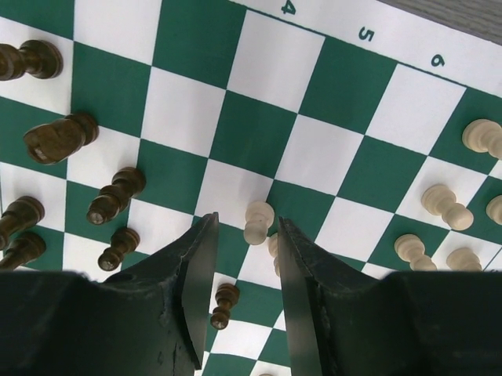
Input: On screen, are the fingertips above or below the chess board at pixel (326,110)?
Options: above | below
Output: below
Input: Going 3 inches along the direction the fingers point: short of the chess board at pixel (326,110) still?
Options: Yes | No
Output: No
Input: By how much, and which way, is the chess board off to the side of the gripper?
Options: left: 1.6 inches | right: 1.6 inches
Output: right: 1.6 inches
